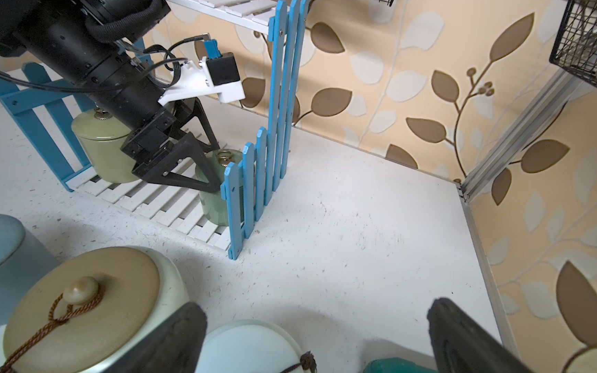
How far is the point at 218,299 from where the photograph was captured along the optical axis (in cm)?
32.3

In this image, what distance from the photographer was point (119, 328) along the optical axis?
0.20 m

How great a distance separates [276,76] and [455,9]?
0.40 m

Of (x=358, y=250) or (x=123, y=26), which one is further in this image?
(x=358, y=250)

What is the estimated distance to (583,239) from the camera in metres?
0.32

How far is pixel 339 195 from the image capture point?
49.1 centimetres

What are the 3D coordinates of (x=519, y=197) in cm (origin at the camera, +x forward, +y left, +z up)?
(45.8, -46.7, -2.3)

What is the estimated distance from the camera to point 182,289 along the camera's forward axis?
0.816ft

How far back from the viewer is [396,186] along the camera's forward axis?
1.788 feet

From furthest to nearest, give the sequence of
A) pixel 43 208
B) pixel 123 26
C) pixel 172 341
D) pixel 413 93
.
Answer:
pixel 413 93 > pixel 43 208 > pixel 123 26 > pixel 172 341

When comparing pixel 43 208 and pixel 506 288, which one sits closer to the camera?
pixel 43 208

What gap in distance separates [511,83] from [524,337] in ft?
1.48

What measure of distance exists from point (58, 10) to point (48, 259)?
0.840 ft

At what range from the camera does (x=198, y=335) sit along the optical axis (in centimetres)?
10.0

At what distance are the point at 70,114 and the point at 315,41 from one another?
462 mm

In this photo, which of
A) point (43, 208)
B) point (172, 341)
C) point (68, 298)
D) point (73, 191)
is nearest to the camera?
point (172, 341)

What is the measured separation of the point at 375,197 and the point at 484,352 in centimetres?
45.8

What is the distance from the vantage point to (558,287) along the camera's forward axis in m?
0.34

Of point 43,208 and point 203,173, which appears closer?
point 203,173

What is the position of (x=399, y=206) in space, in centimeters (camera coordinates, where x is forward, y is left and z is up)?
(50.0, -22.5, -4.1)

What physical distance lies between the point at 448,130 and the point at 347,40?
1.025 feet

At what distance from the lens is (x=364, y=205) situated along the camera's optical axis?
48.4 cm

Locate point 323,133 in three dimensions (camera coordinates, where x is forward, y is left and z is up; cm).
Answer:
(65.7, -7.5, 14.3)
